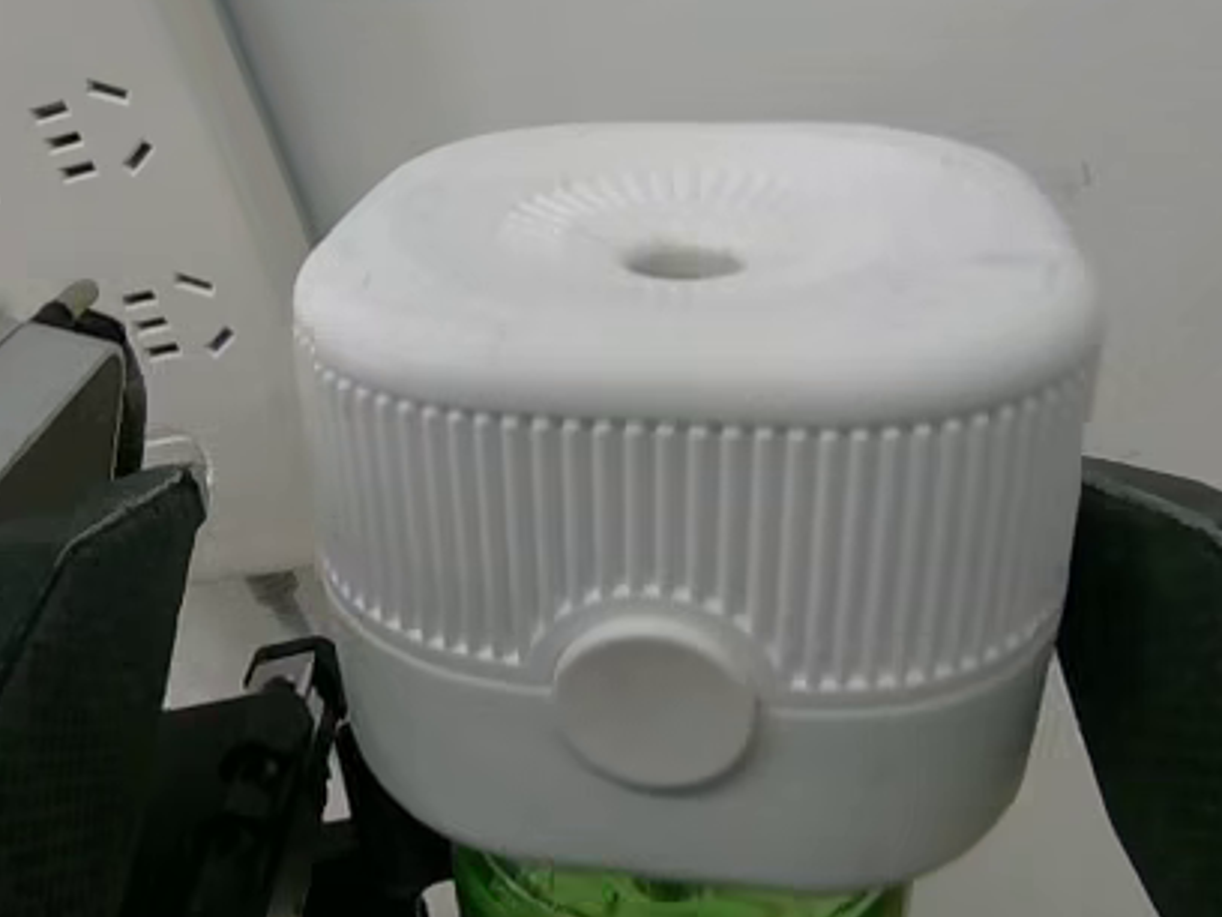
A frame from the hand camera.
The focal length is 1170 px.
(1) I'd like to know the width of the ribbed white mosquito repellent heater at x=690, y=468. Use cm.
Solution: 5.2 centimeters.
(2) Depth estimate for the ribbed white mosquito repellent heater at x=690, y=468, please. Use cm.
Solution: 6.8 centimeters.
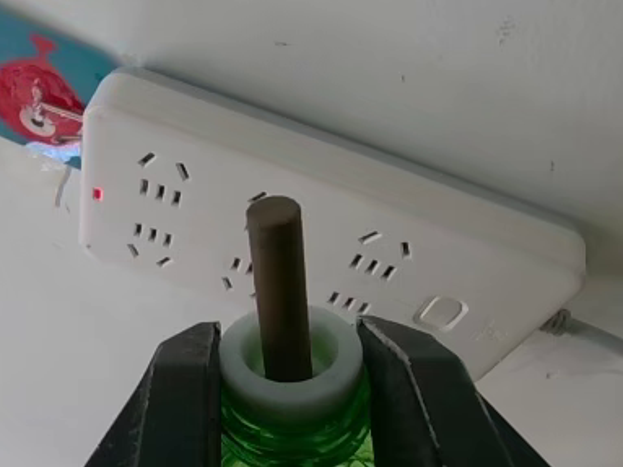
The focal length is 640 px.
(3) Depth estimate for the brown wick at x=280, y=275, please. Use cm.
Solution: 8.2 centimeters.
